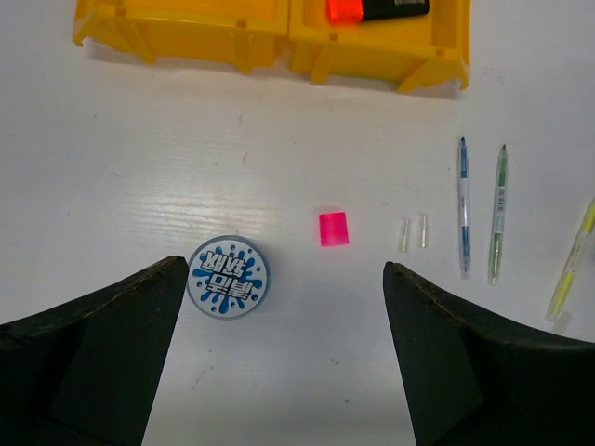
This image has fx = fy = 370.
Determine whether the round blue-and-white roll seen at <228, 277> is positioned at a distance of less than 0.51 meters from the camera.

Yes

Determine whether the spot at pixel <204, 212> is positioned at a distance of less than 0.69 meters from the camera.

Yes

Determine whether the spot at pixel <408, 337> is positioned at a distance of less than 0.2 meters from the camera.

Yes

